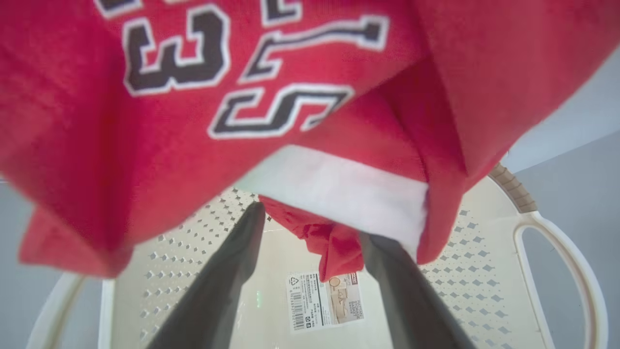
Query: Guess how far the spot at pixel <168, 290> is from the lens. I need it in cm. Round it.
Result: Roughly 22 centimetres.
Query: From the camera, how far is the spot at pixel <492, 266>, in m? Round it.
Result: Roughly 0.17 metres.
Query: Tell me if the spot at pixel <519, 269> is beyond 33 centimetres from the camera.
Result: No.
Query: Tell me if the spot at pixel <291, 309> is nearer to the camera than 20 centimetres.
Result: No.
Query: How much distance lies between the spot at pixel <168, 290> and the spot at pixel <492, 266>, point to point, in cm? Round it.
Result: Roughly 28 centimetres.
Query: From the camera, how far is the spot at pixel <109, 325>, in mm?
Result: Roughly 147 millimetres.
